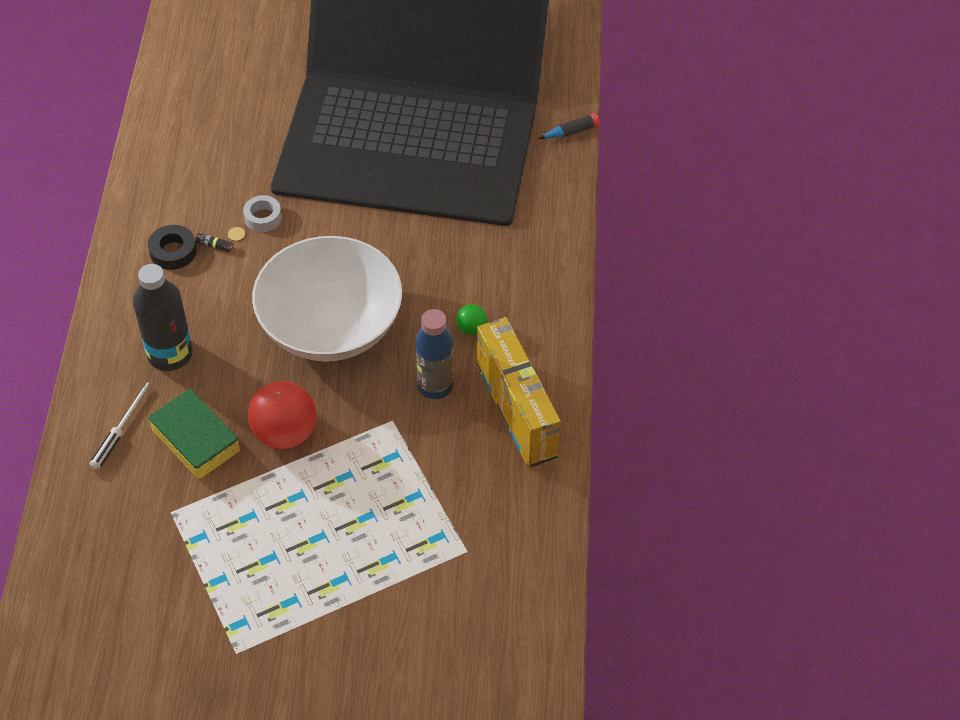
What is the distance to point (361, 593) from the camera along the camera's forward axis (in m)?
1.986

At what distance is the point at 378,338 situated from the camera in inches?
83.83

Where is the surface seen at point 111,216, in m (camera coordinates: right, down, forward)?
(-0.506, -0.197, 2.320)

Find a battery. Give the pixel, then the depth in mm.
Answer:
(214,242), 2278 mm

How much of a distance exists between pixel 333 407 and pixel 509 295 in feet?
0.945

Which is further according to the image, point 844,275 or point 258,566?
point 844,275

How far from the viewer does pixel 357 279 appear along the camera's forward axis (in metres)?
2.232

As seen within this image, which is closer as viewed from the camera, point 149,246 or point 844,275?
point 149,246

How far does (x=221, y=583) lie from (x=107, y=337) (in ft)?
1.318

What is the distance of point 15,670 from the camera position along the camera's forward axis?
192.6 cm

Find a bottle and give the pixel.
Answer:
[434, 356]

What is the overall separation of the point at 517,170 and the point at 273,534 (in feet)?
2.131

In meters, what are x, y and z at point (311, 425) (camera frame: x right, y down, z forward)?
(-0.206, 0.080, 2.071)

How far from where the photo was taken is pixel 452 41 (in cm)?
241.9

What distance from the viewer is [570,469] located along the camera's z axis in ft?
6.850

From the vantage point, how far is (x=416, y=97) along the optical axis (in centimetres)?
243.9

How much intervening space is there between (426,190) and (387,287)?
19.8 cm

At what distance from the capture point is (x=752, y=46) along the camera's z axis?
3555mm

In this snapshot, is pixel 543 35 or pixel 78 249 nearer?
pixel 543 35
